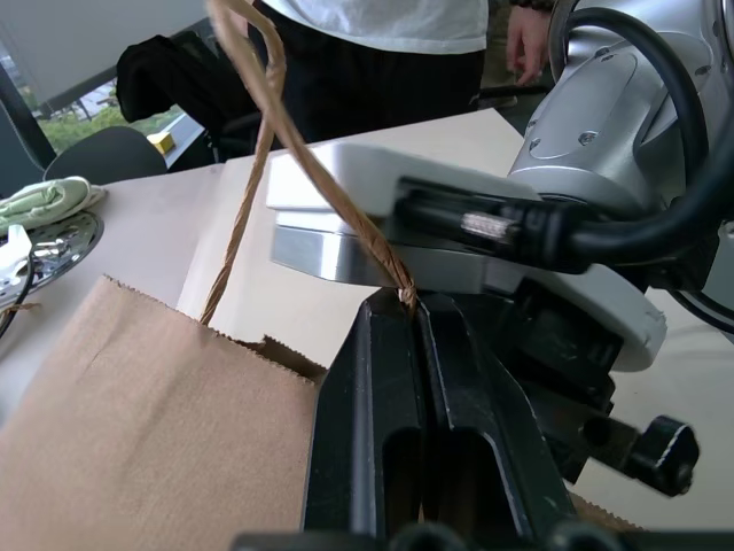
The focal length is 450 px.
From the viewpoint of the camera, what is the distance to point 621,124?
5.51 inches

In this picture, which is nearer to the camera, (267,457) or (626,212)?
(267,457)

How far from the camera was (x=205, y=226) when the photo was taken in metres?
0.51

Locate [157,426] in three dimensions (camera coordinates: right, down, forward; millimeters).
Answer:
(-49, 34, 104)

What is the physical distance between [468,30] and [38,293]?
0.72 meters

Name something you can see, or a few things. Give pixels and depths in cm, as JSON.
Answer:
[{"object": "person", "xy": [379, 46], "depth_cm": 72.1}]

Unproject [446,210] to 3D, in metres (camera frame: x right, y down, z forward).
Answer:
(0.015, -0.013, 0.085)

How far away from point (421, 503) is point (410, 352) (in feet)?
0.07

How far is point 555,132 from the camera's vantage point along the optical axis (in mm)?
152

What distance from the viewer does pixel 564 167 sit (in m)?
0.14

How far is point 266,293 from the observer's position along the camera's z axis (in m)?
0.39

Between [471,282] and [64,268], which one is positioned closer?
[471,282]

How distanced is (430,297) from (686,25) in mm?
136

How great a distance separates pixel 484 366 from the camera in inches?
2.73

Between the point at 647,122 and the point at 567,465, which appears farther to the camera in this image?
the point at 647,122

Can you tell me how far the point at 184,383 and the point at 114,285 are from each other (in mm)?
43

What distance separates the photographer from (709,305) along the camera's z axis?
220 millimetres

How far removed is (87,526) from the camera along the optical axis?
0.10 m
